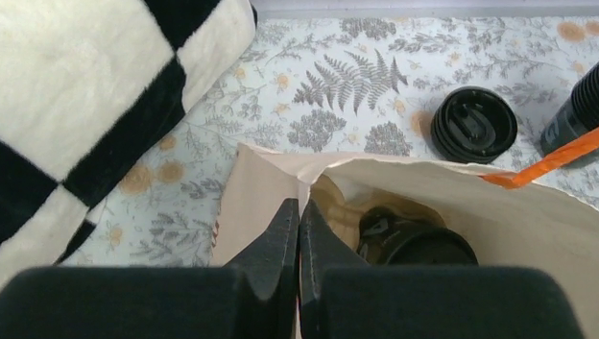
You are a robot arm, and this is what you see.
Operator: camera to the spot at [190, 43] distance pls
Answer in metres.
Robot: Somewhere near 0.400 metres.
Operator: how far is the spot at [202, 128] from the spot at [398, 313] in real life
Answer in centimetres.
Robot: Straight line: 50.1 centimetres.
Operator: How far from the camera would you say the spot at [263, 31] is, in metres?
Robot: I'd estimate 0.578 metres.
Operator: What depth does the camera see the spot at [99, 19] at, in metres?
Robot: Depth: 0.313 metres.
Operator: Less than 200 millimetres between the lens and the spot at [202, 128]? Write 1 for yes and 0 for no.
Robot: 0
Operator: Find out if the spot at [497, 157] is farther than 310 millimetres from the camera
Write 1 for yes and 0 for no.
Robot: 1
